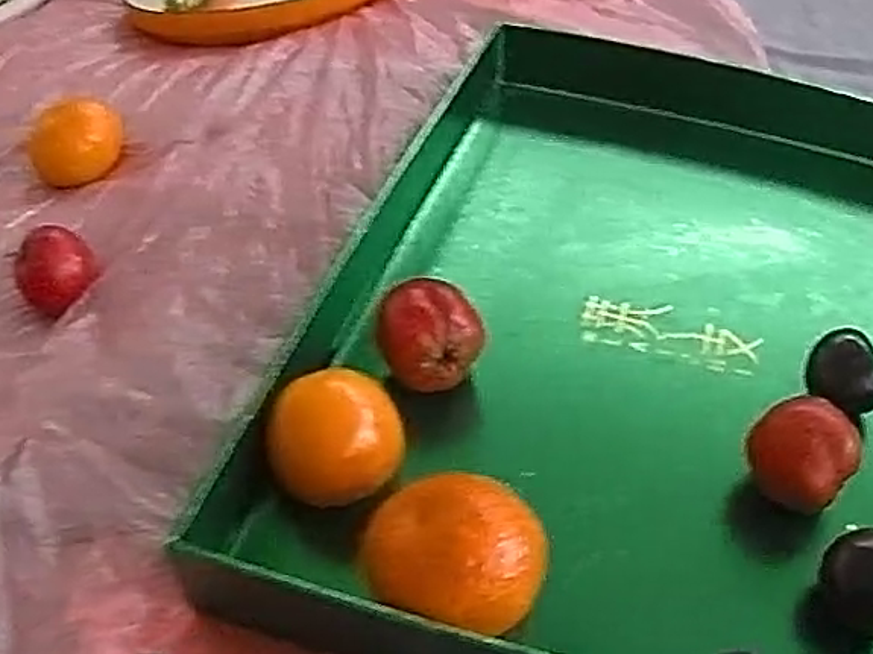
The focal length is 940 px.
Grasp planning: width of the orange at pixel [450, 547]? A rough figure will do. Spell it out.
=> four centimetres
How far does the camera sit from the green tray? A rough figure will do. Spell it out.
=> thirty-five centimetres
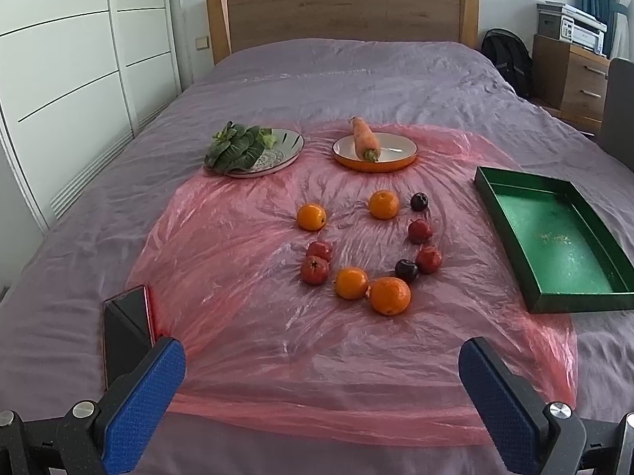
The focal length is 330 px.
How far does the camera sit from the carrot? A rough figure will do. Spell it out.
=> fifty-eight centimetres
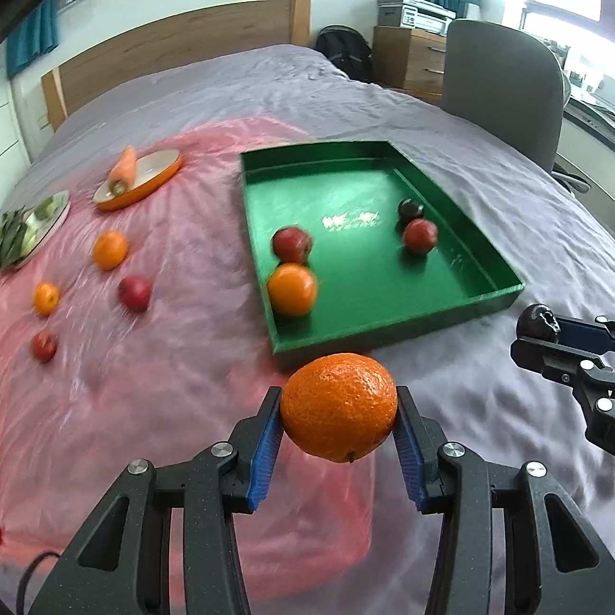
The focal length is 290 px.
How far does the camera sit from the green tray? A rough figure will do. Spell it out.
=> twenty-four centimetres
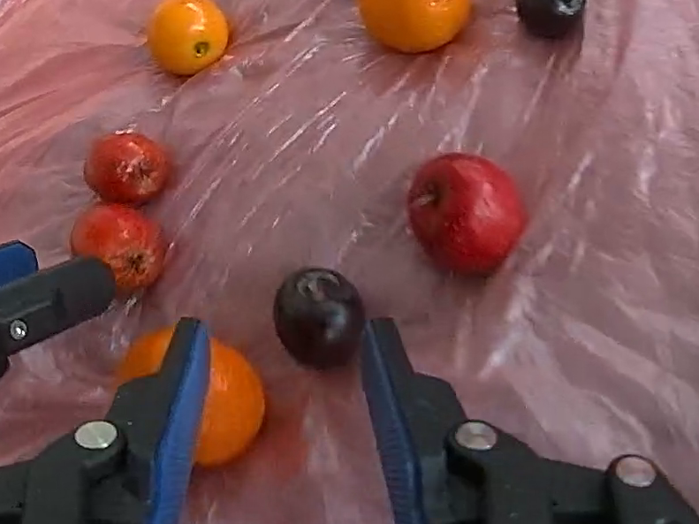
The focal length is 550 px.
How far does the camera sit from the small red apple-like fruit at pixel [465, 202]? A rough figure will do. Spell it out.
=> fourteen centimetres
